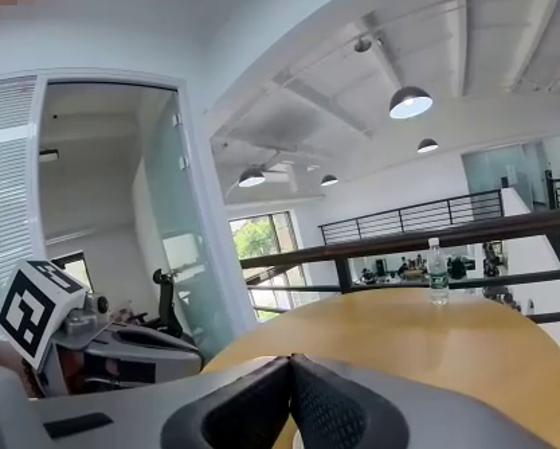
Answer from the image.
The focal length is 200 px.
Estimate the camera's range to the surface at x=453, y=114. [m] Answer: It's about 4.154 metres away.
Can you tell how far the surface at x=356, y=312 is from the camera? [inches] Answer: Estimated at 27.3 inches.
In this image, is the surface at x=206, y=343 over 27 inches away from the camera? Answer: Yes.
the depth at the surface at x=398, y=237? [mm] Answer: Depth: 784 millimetres.
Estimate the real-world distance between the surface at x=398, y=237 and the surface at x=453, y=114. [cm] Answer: Best guess: 614.7 centimetres.
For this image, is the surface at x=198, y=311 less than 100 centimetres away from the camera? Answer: No.
